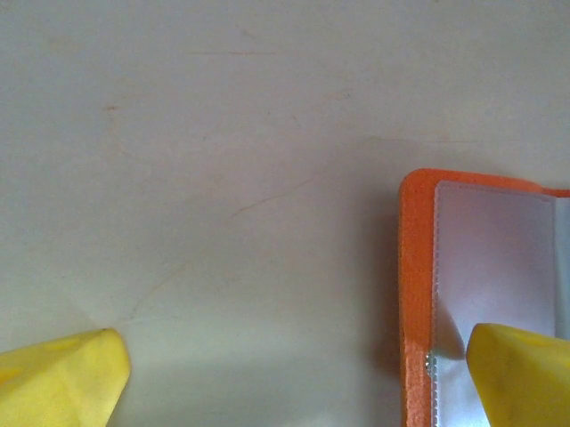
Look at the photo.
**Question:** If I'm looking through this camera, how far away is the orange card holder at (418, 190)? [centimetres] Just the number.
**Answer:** 10.1

